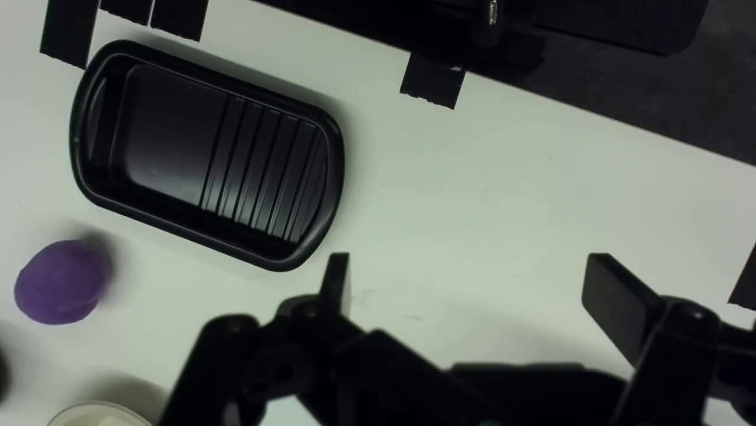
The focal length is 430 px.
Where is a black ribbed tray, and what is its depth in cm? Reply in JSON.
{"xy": [208, 157], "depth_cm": 41.3}
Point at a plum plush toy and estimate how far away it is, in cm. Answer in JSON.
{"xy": [64, 278], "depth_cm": 40.5}
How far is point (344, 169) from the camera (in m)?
0.380
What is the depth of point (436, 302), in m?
0.414
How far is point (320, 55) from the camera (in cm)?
38.5
